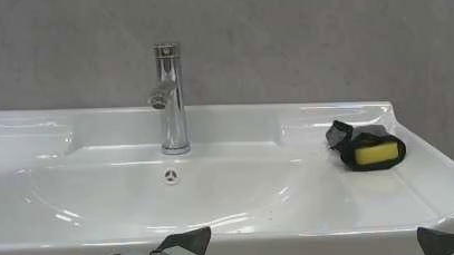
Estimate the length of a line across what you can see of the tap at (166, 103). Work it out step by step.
Real size ≈ 18.9 cm
Edges: (160, 44), (172, 153)
Apparent size = √((172 - 160)² + (153 - 44)²) = 110 px
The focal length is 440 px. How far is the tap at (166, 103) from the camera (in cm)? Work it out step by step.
Distance from the camera = focal length × real size / apparent size = 440 × 18.9 / 110 = 75.6 cm
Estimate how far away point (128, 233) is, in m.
0.70
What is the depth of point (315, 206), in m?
0.64
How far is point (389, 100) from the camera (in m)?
0.86
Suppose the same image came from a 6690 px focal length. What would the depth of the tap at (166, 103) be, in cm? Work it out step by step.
Distance from the camera = focal length × real size / apparent size = 6690 × 18.9 / 110 = 1149.5 cm
